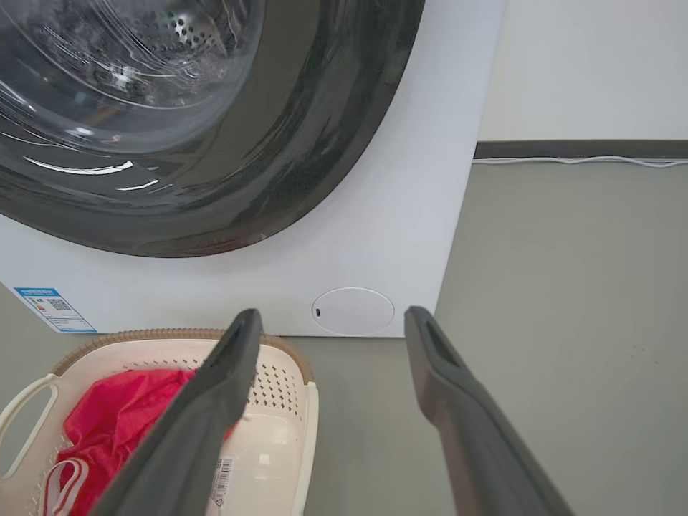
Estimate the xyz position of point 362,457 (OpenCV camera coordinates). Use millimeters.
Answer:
(23, 248, 436)

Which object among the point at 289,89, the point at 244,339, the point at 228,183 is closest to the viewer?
the point at 244,339

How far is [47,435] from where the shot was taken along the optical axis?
0.344m

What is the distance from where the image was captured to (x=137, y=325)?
51.5 cm

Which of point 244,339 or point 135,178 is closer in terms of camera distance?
point 244,339

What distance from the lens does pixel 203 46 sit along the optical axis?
0.267 meters

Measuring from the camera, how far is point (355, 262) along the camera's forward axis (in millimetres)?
395

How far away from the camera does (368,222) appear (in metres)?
0.352

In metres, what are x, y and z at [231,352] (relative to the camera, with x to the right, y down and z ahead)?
(-0.027, 0.023, 0.084)

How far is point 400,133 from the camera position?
0.287 m

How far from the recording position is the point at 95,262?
41.1cm

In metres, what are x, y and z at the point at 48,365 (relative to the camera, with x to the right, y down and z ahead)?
(-0.476, 0.173, 0.528)

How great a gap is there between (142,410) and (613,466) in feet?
1.813

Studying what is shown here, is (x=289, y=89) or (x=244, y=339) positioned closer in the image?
(x=244, y=339)

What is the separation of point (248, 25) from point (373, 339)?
435 mm

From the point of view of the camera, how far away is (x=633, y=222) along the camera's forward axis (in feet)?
2.243

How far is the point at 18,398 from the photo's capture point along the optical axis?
12.60 inches

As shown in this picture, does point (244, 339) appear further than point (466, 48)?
No

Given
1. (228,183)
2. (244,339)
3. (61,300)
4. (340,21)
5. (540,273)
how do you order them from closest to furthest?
(244,339), (340,21), (228,183), (61,300), (540,273)

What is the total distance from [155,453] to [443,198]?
12.18 inches

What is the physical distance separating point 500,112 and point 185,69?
0.616 metres

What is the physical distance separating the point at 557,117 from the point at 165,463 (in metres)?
0.842

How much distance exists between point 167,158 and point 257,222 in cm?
9.8
